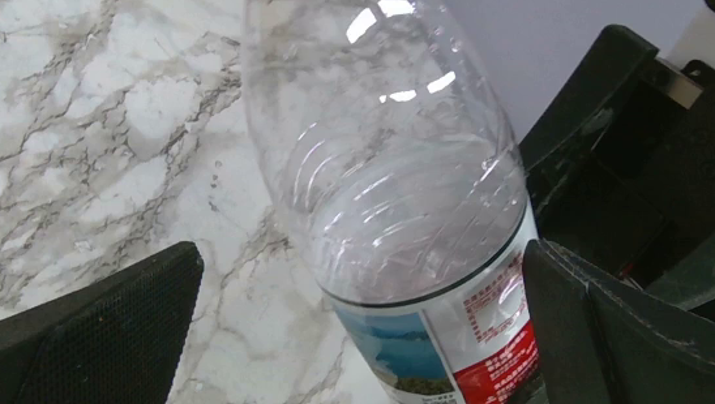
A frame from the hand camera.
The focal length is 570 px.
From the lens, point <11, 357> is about 7.8 centimetres away.
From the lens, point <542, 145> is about 21.4 centimetres away.
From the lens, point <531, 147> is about 21.5 centimetres away.
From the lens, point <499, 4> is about 68.8 centimetres away.
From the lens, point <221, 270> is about 43.8 centimetres away.
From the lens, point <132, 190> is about 40.6 centimetres away.
